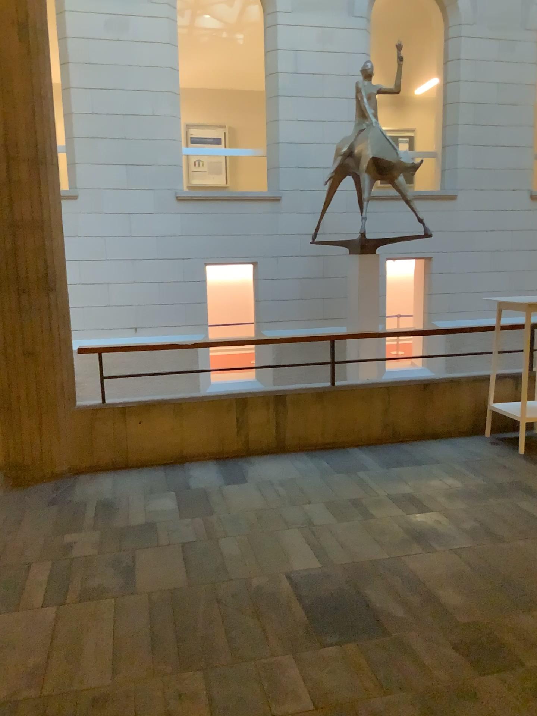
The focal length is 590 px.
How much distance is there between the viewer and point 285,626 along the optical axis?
249 centimetres

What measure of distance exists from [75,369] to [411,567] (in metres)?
2.77

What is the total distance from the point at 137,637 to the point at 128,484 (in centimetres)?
179

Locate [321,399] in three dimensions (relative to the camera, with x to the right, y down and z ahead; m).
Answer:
(0.45, 0.41, 4.88)

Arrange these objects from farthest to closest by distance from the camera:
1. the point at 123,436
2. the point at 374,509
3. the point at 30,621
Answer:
1. the point at 123,436
2. the point at 374,509
3. the point at 30,621

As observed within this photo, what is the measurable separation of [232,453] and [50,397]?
144cm

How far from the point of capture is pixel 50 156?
4.07 metres

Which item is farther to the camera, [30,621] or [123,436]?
[123,436]

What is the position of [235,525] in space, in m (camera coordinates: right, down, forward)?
(-0.19, 1.02, 3.46)

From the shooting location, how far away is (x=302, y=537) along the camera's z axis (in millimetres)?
3303

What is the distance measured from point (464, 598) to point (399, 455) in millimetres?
2007

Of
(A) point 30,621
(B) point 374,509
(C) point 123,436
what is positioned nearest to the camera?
(A) point 30,621

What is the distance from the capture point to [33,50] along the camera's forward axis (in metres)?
3.93

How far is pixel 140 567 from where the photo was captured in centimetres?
300

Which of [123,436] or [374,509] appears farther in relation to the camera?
[123,436]

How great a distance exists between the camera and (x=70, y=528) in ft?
11.4

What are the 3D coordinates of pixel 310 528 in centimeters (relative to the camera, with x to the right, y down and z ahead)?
(25, 102, 340)

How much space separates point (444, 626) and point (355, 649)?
414mm

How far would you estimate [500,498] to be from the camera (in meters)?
3.76

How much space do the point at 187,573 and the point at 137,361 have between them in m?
2.04

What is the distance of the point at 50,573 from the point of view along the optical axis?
2973mm

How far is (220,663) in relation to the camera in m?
2.28
